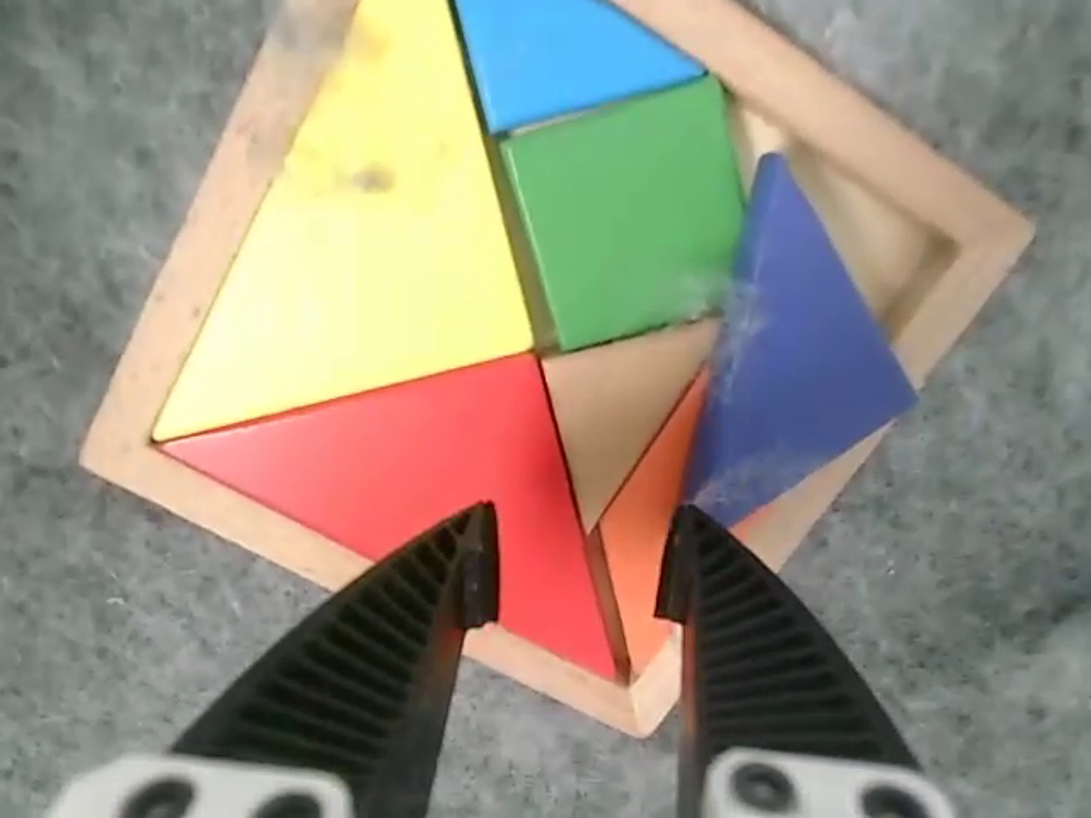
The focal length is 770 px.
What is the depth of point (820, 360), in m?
0.125
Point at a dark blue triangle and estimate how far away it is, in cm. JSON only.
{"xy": [793, 365], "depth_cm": 12.6}
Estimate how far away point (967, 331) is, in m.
0.143
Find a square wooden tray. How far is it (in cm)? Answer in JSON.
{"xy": [190, 256], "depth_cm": 12.4}
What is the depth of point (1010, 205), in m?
0.135
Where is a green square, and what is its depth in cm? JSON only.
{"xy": [623, 212], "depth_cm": 12.4}
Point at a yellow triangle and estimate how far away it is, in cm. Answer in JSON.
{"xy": [377, 256], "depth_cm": 12.4}
